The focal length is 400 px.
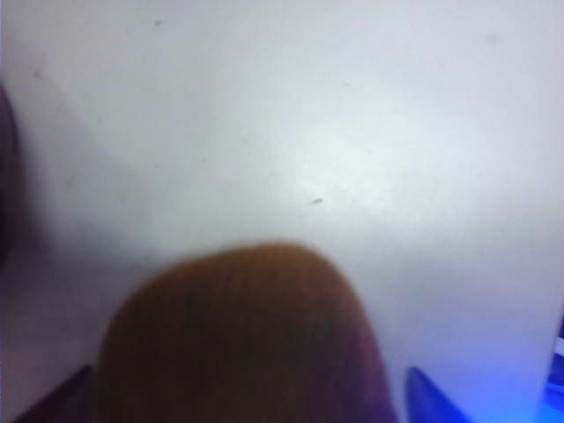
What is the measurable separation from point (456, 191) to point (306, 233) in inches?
1.85

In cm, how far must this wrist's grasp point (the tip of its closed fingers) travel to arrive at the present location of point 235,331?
1.3

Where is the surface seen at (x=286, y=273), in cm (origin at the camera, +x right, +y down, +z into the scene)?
(-0.1, 1.7, 11.0)

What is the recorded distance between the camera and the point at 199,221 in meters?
0.11

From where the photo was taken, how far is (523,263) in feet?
0.39

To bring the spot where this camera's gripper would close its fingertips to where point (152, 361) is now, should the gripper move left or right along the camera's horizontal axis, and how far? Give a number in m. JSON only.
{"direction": "left", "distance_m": 0.026}

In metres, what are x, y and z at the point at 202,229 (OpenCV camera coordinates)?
(-0.024, 0.005, 0.109)

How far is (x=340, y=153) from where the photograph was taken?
116mm

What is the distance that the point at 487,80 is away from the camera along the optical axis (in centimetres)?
12.3

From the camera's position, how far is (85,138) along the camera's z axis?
0.352 ft

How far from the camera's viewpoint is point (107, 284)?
105mm

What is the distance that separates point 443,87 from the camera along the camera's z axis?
12.1 centimetres

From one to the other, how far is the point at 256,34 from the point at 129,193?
5.7cm

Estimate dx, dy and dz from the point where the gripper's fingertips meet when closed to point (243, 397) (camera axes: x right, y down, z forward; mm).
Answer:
(-2, 9, 8)

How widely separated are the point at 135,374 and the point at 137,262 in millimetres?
28

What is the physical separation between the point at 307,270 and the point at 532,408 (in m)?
0.08

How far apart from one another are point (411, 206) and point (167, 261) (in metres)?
0.07

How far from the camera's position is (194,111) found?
0.11 meters

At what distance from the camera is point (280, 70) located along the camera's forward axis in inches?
4.53

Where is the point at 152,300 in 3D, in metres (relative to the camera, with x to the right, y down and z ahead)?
(-0.036, 0.023, 0.106)

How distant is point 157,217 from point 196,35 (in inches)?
2.05
